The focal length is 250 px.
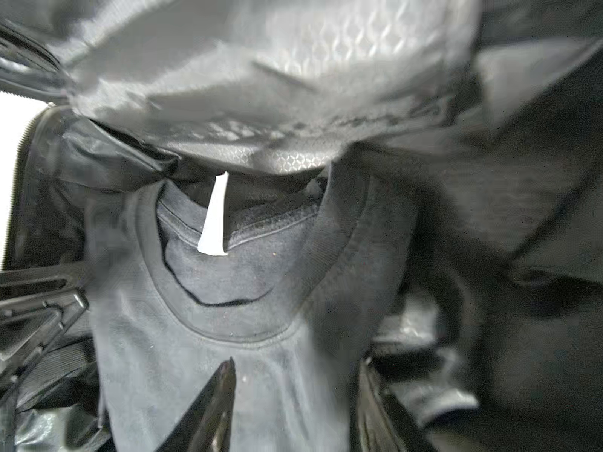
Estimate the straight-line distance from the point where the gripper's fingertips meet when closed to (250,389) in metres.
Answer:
0.054

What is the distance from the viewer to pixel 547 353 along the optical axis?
0.079m

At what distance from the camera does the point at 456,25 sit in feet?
0.205

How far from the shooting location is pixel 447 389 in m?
0.106

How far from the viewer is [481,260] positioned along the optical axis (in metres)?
0.110

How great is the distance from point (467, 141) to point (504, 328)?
6.5 cm

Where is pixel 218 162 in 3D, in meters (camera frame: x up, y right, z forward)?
(0.046, -0.066, 0.199)

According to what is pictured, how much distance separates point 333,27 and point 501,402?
0.402ft

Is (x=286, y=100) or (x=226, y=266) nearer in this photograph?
(x=286, y=100)

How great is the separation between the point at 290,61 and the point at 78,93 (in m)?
0.154

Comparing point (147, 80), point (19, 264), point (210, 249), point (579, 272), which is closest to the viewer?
point (579, 272)

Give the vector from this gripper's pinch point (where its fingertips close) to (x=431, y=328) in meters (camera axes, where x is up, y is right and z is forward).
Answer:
(0.008, 0.063, 0.023)

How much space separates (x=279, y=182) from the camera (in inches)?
7.37

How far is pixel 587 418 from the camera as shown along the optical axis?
0.225 feet

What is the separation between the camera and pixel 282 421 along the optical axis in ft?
0.403

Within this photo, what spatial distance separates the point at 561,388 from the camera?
74 mm

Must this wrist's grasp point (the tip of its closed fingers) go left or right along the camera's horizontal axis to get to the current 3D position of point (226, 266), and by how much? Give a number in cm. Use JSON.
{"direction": "left", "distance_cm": 3.8}

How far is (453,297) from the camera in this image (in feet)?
0.368

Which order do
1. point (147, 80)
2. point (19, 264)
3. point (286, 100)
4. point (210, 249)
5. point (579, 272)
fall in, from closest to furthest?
1. point (579, 272)
2. point (286, 100)
3. point (147, 80)
4. point (210, 249)
5. point (19, 264)

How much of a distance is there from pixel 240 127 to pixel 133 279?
135 millimetres

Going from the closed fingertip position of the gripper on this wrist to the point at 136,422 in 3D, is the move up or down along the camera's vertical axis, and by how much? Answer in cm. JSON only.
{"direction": "down", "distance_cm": 8.3}

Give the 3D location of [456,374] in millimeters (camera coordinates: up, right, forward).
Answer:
(-56, 62, 105)

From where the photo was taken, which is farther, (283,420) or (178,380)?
(178,380)

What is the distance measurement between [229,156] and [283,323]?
0.399ft

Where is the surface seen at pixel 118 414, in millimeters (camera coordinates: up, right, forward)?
(-135, -140, 187)

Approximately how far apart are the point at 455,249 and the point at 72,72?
0.776 feet
